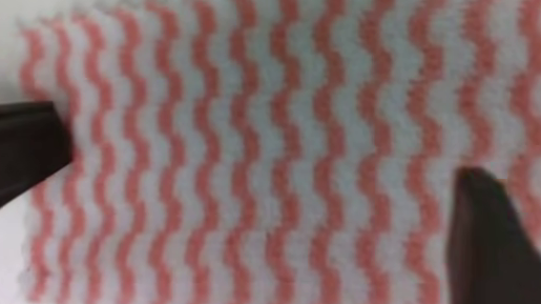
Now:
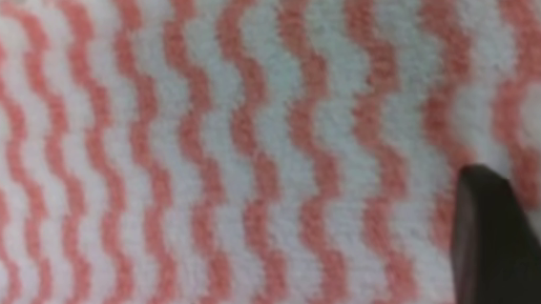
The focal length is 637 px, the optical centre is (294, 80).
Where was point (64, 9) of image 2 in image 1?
[195, 10]
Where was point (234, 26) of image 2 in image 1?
[329, 31]
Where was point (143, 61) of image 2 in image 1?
[252, 52]
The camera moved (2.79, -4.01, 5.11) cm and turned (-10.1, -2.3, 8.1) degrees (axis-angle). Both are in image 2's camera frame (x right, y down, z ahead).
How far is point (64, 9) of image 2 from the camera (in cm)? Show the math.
Same point in image 1: (195, 10)
Lens distortion: small
Corrected for the turn = (195, 10) rotated by (10.1, 2.3, -8.1) degrees = (201, -92)
Parallax in x = 201 - 64 = 137 px
Pixels from centre = 201 - 294 = -93 px
Depth = (focal length · move right - pixels from centre · move ahead) / parallax = (637 · 2.79 - (-93) · 5.11) / 137 = (1777.23 - (-475.23)) / 137 = 2252.46 / 137 = 16.4 cm
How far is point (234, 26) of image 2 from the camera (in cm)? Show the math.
Same point in image 1: (329, 31)
Lens distortion: small
Corrected for the turn = (329, 31) rotated by (10.1, 2.3, -8.1) degrees = (341, -91)
Parallax in y = -91 - 26 = -117 px
Pixels from centre = -91 - 80 = -171 px
Depth = (focal length · move down - pixels from centre · move ahead) / parallax = (637 · (-4.01) - (-171) · 5.11) / (-117) = (-2554.37 - (-873.81)) / (-117) = -1680.56 / (-117) = 14.4 cm
